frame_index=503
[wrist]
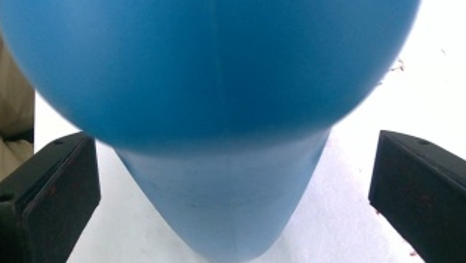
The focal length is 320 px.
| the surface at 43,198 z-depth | 6.4 centimeters |
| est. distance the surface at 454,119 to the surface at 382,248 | 9.3 centimeters |
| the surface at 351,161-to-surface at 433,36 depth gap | 3.7 centimeters |
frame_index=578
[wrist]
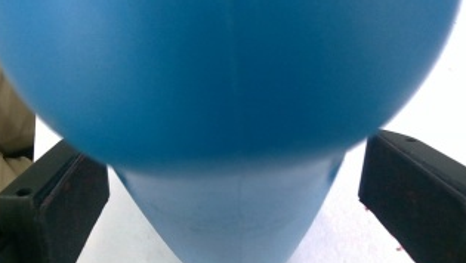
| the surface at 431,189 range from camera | 7.5 centimeters |
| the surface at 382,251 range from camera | 17.1 centimeters |
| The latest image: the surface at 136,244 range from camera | 17.2 centimeters |
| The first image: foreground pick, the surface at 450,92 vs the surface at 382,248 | The surface at 382,248 |
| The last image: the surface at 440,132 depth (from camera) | 20.1 centimeters |
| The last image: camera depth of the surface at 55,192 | 6.6 centimeters |
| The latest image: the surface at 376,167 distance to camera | 9.4 centimeters |
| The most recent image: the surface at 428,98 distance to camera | 21.3 centimeters |
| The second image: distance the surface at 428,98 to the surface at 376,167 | 14.8 centimeters |
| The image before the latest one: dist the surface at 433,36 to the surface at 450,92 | 4.5 centimeters |
